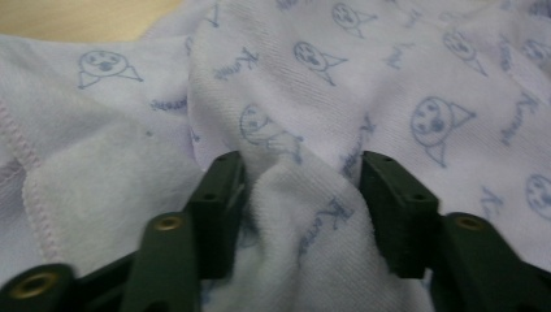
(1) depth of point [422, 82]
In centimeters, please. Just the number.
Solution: 16.0
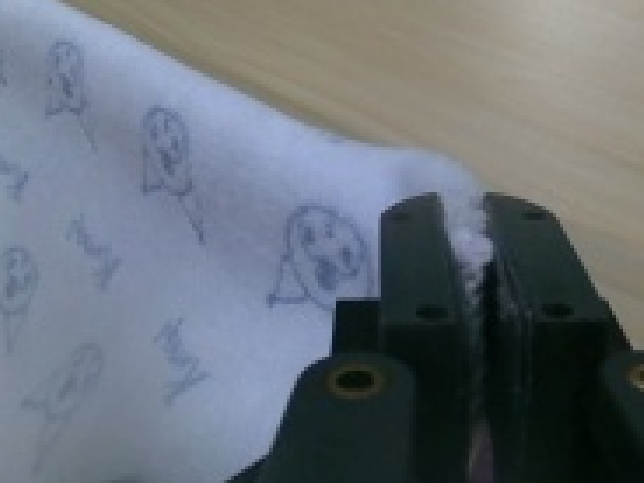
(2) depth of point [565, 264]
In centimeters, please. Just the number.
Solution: 8.7
